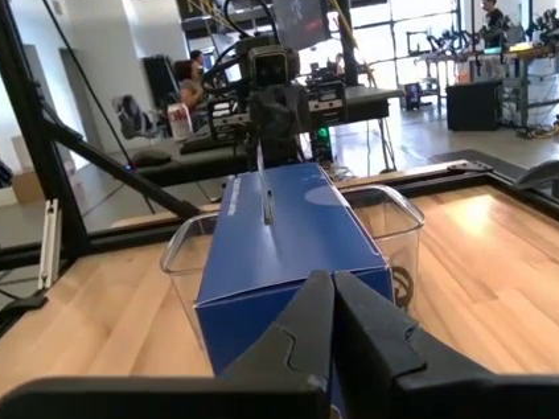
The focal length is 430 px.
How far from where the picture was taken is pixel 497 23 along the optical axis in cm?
442.4

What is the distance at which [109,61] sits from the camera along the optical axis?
5.02 m

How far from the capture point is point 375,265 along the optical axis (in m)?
0.13

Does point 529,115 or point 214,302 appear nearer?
point 214,302

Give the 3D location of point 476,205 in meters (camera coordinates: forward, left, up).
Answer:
(0.649, -0.304, 0.006)

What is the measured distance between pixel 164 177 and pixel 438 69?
178.31 inches

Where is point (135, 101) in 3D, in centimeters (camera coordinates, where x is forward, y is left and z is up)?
(509.9, 167.8, 126.9)

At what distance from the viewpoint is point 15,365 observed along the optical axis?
1.497ft

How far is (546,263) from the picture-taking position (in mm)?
457

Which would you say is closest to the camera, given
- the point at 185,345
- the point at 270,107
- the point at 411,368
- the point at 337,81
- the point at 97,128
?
the point at 411,368

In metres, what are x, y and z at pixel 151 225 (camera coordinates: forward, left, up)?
(0.775, 0.227, -0.028)

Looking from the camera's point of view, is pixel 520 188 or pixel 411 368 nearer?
pixel 411 368

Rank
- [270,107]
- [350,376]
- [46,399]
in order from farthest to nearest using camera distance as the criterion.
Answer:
1. [270,107]
2. [350,376]
3. [46,399]

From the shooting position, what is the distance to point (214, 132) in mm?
554

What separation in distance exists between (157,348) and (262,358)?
0.41 m

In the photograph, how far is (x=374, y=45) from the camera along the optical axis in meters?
4.71

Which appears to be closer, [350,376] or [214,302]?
[350,376]

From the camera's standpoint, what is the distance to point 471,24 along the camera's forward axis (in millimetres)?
4572

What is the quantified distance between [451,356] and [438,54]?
17.024 ft

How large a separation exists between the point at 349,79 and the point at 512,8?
153.81 inches

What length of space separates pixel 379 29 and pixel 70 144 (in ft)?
15.23

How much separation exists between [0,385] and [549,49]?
469.6 cm

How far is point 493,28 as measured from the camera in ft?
14.58
